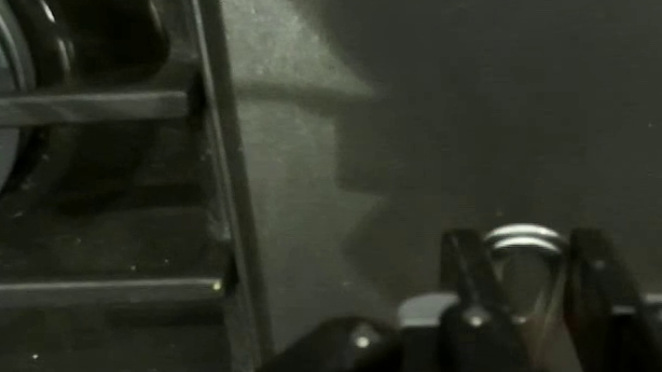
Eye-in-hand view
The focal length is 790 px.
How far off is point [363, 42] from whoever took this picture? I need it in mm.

212 mm

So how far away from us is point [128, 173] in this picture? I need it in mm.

313 mm

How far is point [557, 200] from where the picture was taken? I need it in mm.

226 mm

